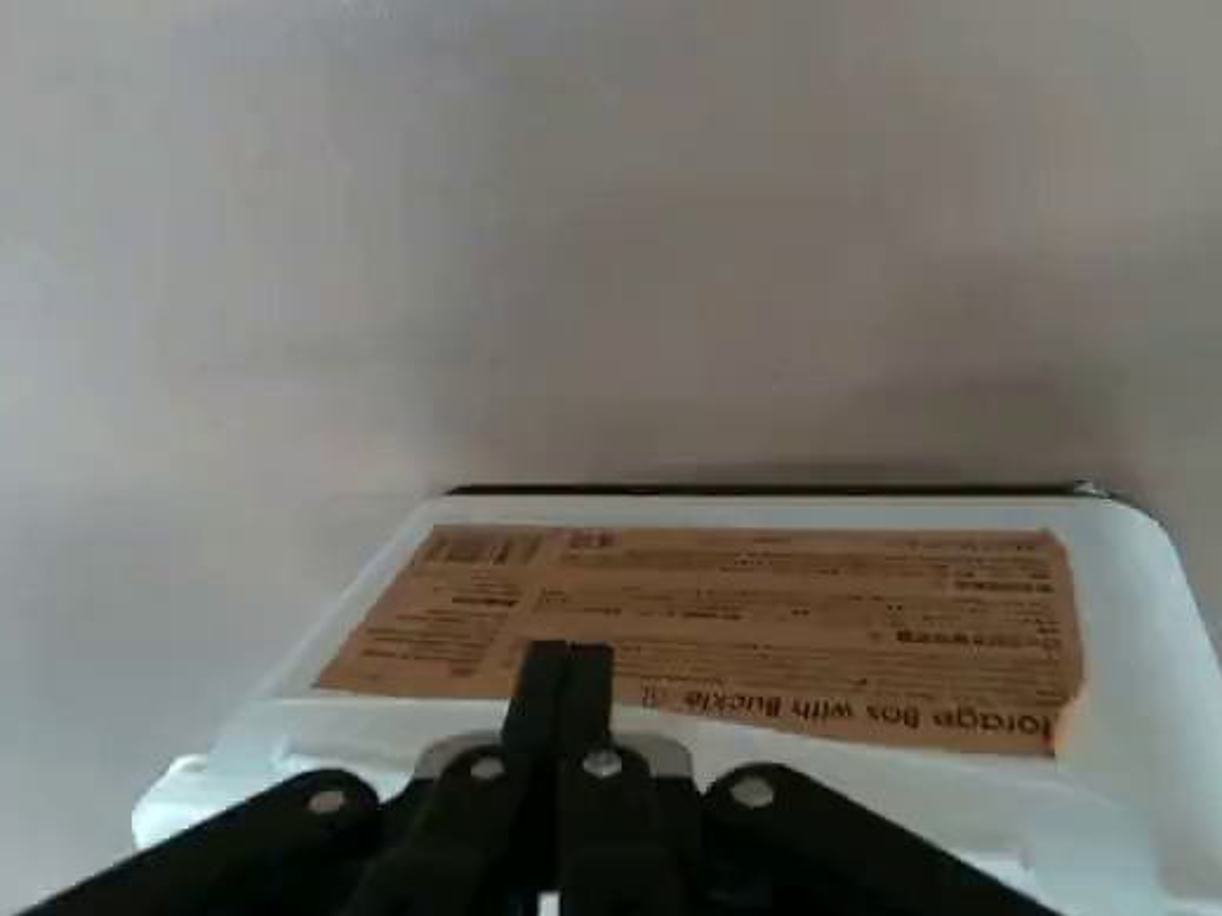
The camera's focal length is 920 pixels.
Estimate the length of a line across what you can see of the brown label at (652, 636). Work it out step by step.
Actual size ≈ 15.1 cm
Edges: (355, 631), (1080, 644)
Size in pixels = sqrt((1080 - 355)^2 + (644 - 631)^2) = 725 px
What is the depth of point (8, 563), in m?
0.377
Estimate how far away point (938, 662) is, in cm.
16.6
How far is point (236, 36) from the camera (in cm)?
21.7
